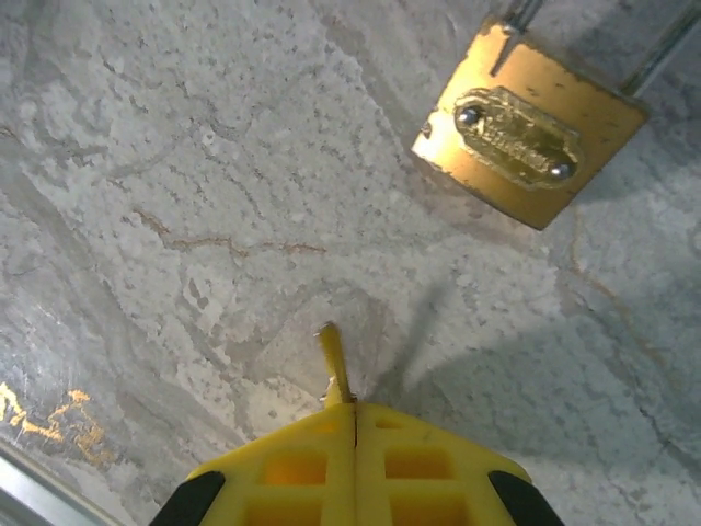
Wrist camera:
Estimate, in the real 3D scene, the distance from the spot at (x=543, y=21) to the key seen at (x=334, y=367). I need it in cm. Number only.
8.4
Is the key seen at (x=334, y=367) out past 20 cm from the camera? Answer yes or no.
no
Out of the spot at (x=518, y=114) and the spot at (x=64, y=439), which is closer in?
spot at (x=518, y=114)
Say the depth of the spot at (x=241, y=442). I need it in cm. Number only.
10.3
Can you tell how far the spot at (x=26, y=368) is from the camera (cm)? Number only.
11.0
